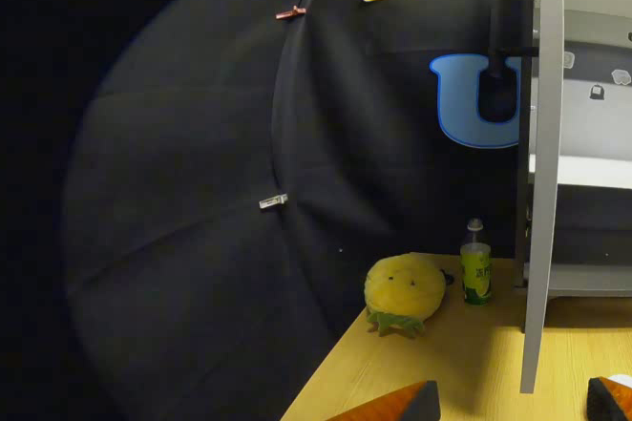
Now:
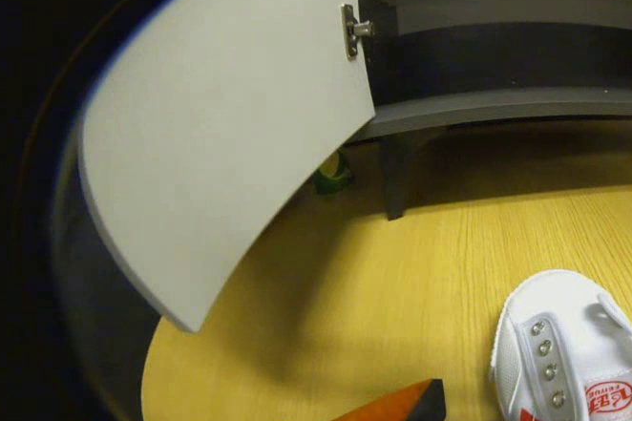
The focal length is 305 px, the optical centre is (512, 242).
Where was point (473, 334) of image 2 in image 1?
[578, 399]
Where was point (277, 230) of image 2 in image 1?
[435, 320]
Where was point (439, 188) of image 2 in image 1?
[552, 315]
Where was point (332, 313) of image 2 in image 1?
[500, 383]
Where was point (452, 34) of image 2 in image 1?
[570, 201]
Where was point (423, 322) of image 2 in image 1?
[553, 392]
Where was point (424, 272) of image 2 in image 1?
[551, 368]
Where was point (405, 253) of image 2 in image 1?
[538, 355]
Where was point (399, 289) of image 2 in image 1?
[538, 375]
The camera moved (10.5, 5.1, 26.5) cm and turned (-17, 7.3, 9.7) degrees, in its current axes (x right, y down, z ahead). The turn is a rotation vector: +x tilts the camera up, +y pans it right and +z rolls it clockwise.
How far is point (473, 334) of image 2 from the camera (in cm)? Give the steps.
Same point in image 1: (578, 399)
Lens distortion: too large to triangulate
Depth by eye ~ 20.5 cm
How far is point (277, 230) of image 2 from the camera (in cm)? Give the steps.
Same point in image 1: (435, 320)
Lens distortion: too large to triangulate
Depth by eye ~ 32.1 cm
